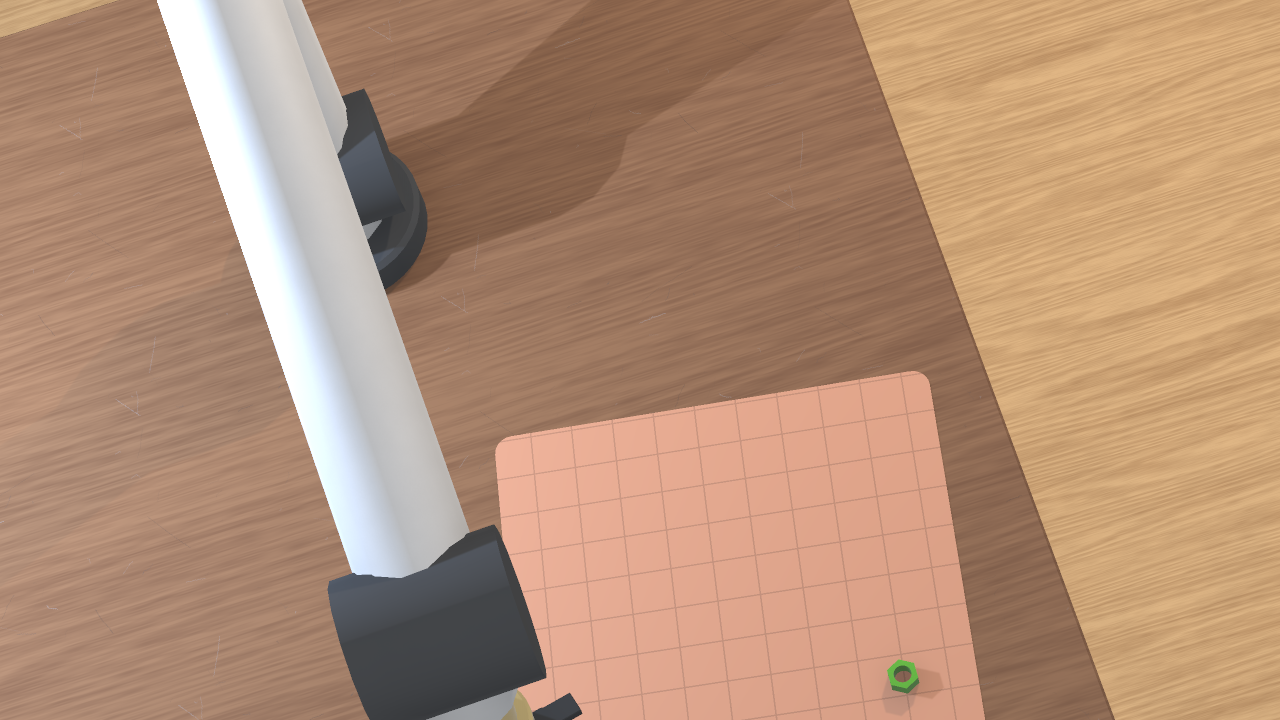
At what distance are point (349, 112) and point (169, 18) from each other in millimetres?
339

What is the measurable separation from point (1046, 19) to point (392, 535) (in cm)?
164.9

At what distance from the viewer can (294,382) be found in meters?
1.819

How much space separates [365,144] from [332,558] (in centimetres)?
30.1

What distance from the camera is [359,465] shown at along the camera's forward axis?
1.789m

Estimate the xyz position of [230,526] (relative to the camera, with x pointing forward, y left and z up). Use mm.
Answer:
(2220, 300, -122)

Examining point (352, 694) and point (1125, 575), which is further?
point (1125, 575)

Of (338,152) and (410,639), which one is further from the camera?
(338,152)

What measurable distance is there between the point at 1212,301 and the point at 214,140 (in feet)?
4.844

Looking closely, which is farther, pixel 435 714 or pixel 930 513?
pixel 930 513

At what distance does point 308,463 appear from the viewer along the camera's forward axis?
7.328ft

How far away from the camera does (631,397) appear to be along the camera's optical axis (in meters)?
2.216

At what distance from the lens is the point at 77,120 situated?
7.898ft

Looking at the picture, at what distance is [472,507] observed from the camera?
7.204ft

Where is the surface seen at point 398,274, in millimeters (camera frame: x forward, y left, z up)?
(2284, 182, 64)

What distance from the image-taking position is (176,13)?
1.868 metres

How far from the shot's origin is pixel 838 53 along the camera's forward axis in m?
2.324
